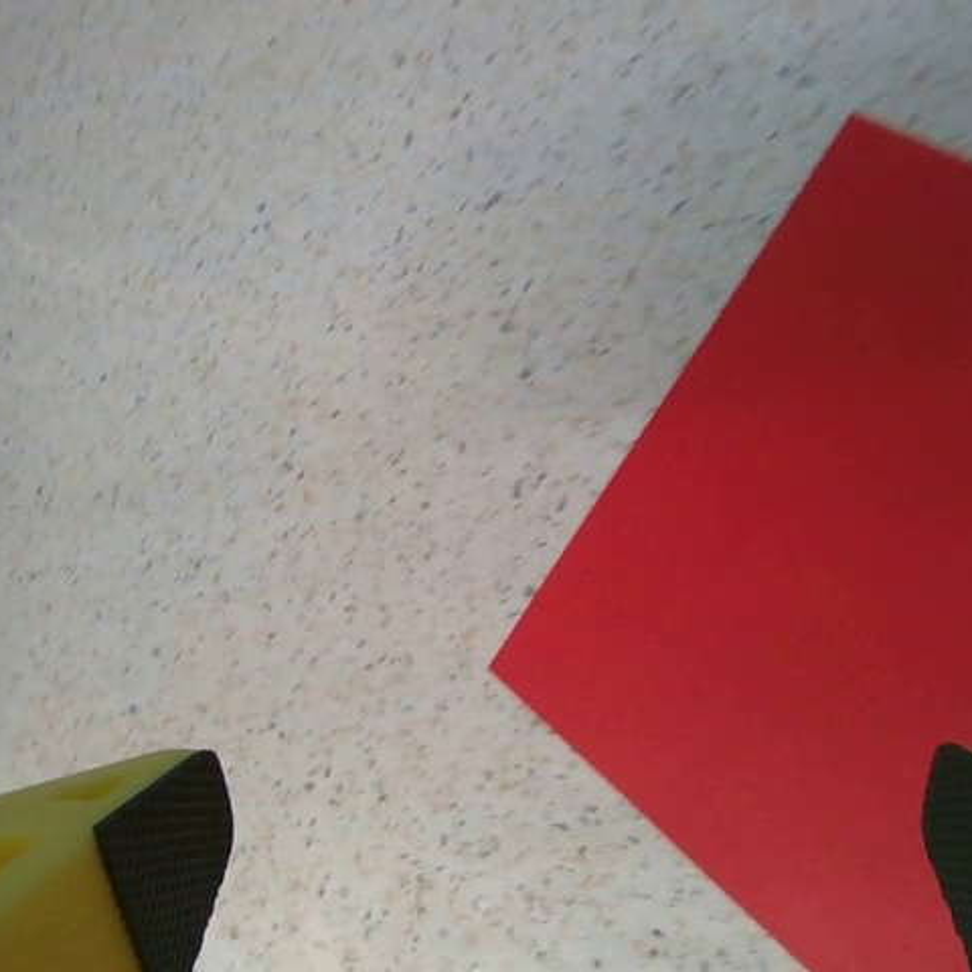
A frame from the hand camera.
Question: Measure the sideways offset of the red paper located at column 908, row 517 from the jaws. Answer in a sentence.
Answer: Seen from the wrist camera, the red paper located at column 908, row 517 is offset from the fingertips by 8.3 cm right.

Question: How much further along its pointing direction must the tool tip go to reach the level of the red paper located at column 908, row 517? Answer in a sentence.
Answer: The forward distance from the fingertips along the tool axis to the red paper located at column 908, row 517 is 10.6 cm.

